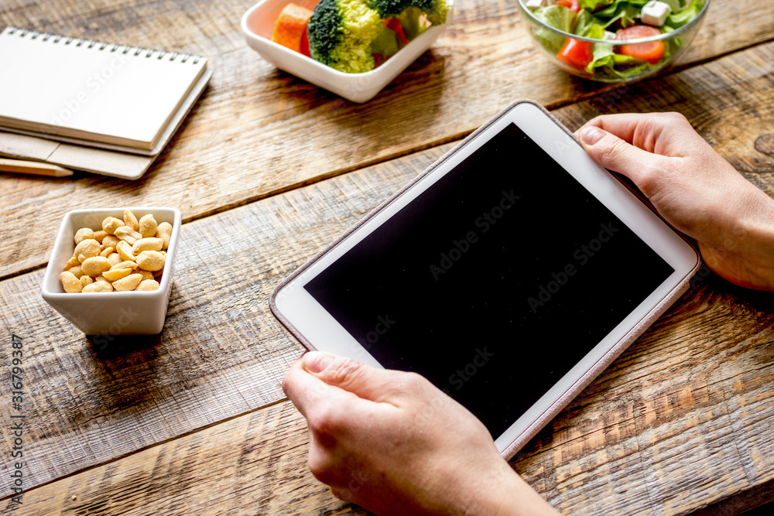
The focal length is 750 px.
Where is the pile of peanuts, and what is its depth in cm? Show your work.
Position in the image: (118, 256)
Opposite edges: (59, 278), (171, 235)
Size in the image = sqrt((171 - 59)^2 + (278 - 235)^2) = 120 px
Physical size: about 6.9 cm
Distance from the camera = focal length * physical size / size in the image = 750 * 6.9 / 120 = 43.1 cm
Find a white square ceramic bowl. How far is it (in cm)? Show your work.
Position in the image: (113, 302)
Opposite edges: (80, 210), (133, 334)
Size in the image = sqrt((133 - 80)^2 + (334 - 210)^2) = 135 px
Physical size: about 7.7 cm
Distance from the camera = focal length * physical size / size in the image = 750 * 7.7 / 135 = 42.8 cm
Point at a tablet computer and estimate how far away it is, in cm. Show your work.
Position in the image: (496, 274)
Opposite edges: (282, 320), (679, 237)
Size in the image = sqrt((679 - 282)^2 + (320 - 237)^2) = 406 px
Physical size: about 24.1 cm
Distance from the camera = focal length * physical size / size in the image = 750 * 24.1 / 406 = 44.5 cm
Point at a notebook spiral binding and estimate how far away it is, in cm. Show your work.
Position in the image: (102, 46)
Opposite edges: (8, 30), (201, 58)
Size in the image = sqrt((201 - 8)^2 + (58 - 30)^2) = 195 px
Physical size: about 14.5 cm
Distance from the camera = focal length * physical size / size in the image = 750 * 14.5 / 195 = 55.8 cm
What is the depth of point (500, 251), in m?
0.449
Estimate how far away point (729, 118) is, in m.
0.538
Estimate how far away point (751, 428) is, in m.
0.435
